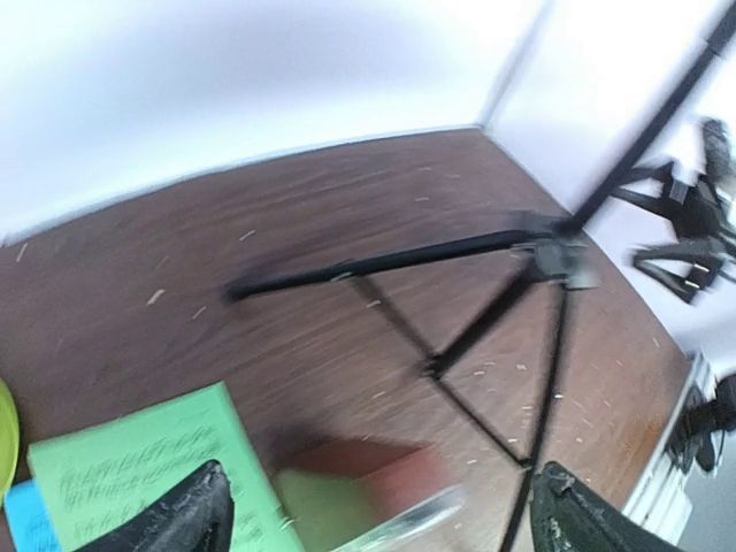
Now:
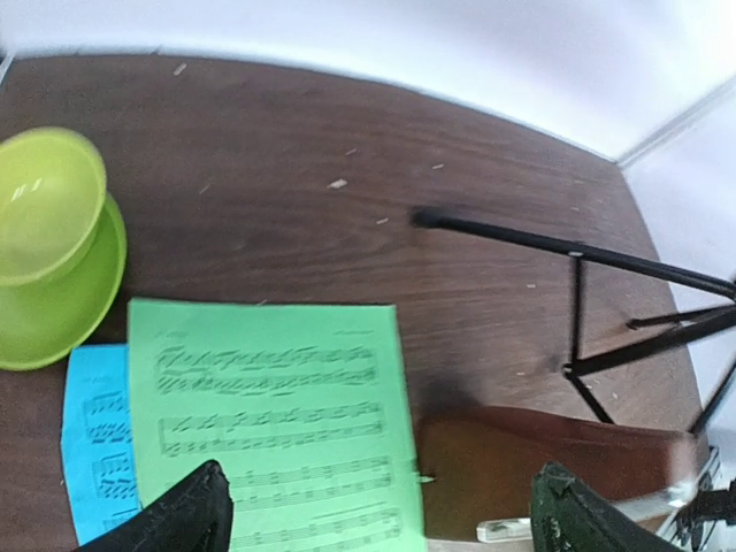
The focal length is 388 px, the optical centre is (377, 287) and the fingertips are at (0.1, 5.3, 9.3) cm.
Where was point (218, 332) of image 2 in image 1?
[93, 450]
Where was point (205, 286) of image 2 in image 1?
[76, 419]
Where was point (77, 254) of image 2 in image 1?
out of view
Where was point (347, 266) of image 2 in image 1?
[179, 362]
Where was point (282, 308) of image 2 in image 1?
[133, 416]
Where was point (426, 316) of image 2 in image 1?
[257, 380]
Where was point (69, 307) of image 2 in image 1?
out of view
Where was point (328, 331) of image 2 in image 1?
[172, 422]
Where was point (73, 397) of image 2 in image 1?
[16, 525]
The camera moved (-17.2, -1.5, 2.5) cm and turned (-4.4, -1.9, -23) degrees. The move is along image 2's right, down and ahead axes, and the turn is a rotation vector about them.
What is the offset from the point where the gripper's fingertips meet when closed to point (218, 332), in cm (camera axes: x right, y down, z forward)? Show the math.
In image 1: (93, 450)
Lens distortion: too large to triangulate
Depth by eye ≈ 26.0 cm
Right of the camera ≈ -11.4 cm
Down from the camera ≈ 3.2 cm
Offset = (right, down, depth) − fingertips = (-11.4, 3.2, 26.0) − (0.1, 5.3, 9.3) = (-11.5, -2.1, 16.7) cm
If I closed now, would that point be between the fingertips? no
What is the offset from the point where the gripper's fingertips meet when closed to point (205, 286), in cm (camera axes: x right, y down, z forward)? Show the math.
In image 1: (76, 419)
Lens distortion: too large to triangulate
Depth by eye ≈ 26.9 cm
Right of the camera ≈ -12.8 cm
Down from the camera ≈ 0.0 cm
Offset = (right, down, depth) − fingertips = (-12.8, 0.0, 26.9) − (0.1, 5.3, 9.3) = (-12.9, -5.3, 17.6) cm
If I closed now, would that point be between the fingertips? no
